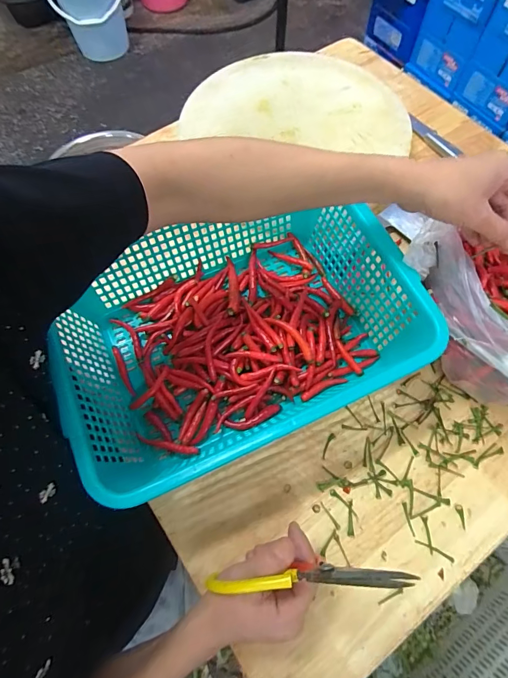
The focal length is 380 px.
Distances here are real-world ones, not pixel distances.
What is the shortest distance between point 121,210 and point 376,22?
1.643 m

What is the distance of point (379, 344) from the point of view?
1.593 feet

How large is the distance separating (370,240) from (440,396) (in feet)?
0.703

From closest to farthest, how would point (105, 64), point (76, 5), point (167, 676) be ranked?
point (167, 676) → point (76, 5) → point (105, 64)

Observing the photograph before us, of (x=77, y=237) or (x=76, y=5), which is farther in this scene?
(x=76, y=5)

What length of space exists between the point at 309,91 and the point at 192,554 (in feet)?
2.384

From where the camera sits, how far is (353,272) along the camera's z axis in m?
0.491

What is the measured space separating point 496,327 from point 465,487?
191 millimetres

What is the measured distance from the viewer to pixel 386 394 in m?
0.477

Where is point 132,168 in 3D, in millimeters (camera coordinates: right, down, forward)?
(-99, -138, 306)

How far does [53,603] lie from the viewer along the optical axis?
30.3 centimetres

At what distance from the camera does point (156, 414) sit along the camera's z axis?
46.3 cm

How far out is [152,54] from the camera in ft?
6.338

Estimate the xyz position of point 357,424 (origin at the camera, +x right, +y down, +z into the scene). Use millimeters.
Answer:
(127, 105, 463)

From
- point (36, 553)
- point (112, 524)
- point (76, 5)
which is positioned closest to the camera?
point (36, 553)

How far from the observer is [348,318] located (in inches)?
20.16

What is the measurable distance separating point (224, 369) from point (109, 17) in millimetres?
2119

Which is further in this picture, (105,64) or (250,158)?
(105,64)

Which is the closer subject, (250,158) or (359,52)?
(250,158)

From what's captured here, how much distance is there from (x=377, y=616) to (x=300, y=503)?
0.129 m

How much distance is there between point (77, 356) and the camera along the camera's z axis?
16.41 inches

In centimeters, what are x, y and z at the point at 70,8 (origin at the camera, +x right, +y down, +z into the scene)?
(-85.7, -153.9, 176.0)

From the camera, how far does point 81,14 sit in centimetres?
176.8
